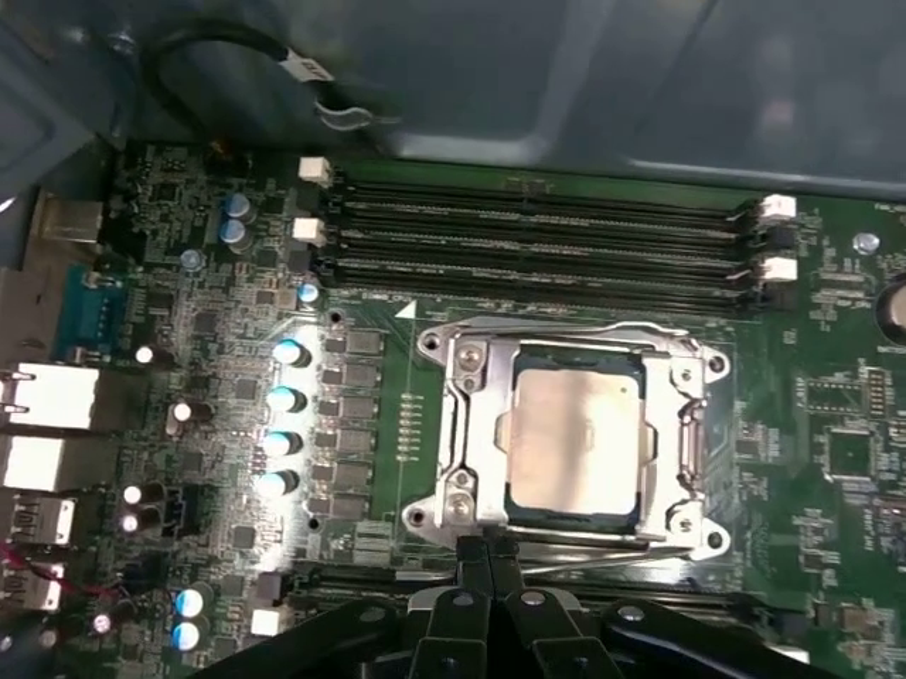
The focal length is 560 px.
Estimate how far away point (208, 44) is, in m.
0.14
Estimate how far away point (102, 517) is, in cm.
17.3
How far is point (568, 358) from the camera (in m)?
0.18
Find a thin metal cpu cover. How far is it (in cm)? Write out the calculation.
Location: (690, 426)
Edges: (564, 568), (572, 326)
Apparent span = √((572 − 564)² + (568 − 326)²) = 242 px
Real span ≈ 7.6 cm
Depth = focal length × real span / apparent span = 560 × 7.6 / 242 = 17.6 cm
